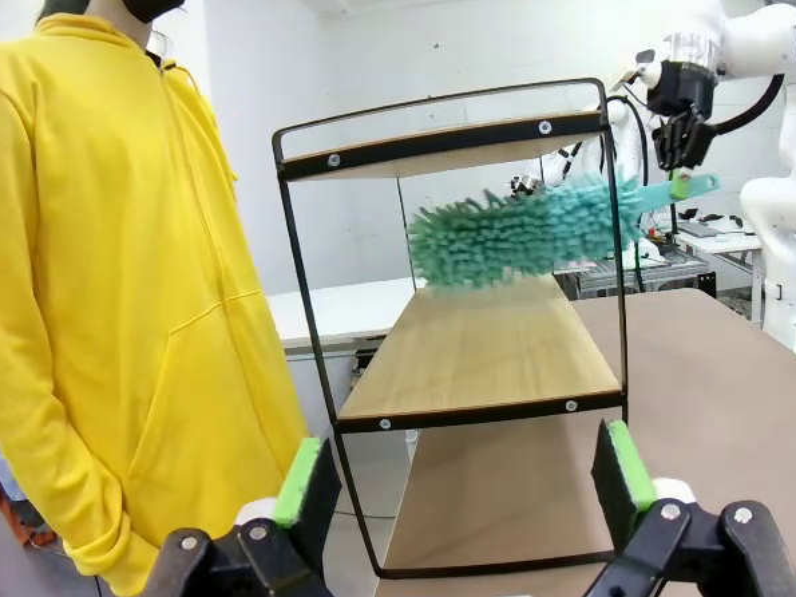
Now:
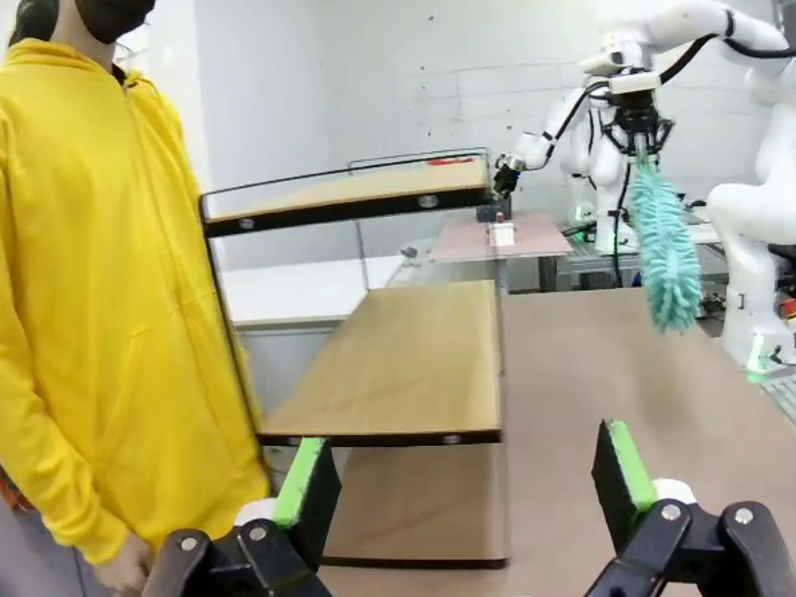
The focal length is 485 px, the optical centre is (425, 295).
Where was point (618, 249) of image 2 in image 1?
[640, 263]
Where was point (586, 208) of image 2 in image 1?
hidden
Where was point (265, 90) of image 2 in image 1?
[276, 119]
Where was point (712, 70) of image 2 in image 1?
hidden
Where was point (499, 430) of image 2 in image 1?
[621, 391]
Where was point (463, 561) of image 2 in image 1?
[567, 558]
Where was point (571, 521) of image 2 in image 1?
hidden
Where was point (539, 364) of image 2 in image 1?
hidden
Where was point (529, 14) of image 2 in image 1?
[531, 38]
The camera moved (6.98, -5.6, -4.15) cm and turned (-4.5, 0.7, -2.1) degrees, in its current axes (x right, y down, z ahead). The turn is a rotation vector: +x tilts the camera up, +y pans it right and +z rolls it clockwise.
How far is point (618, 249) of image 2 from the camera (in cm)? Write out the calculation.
In image 1: (640, 263)
Lens distortion: too large to triangulate
Depth ~ 191.0 cm
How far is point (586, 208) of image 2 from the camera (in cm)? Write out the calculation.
In image 1: hidden, so can't triangulate
Depth ~ 263.5 cm
